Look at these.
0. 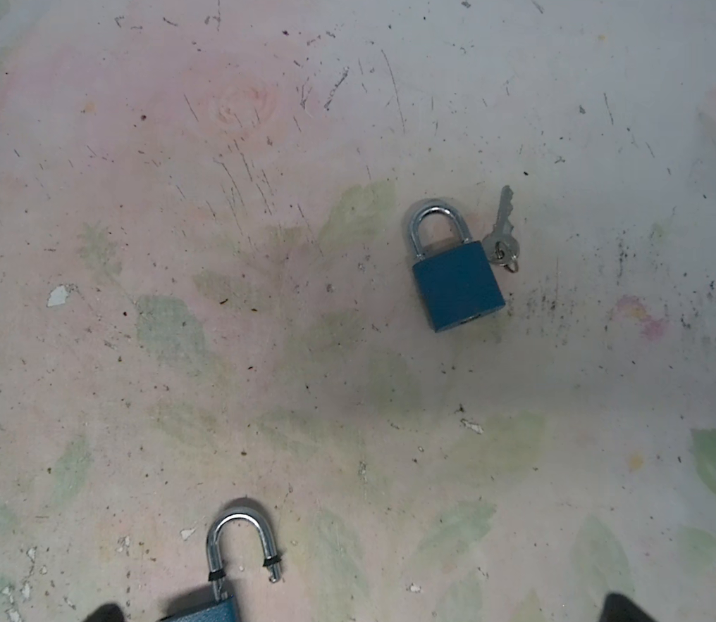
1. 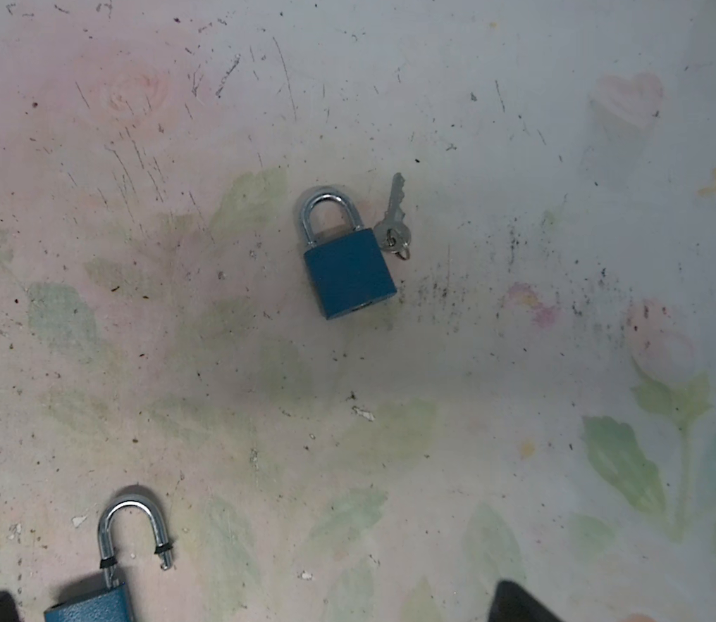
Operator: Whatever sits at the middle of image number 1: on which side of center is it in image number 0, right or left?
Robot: right
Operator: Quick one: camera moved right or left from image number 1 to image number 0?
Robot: left
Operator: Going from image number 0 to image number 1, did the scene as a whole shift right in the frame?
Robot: no
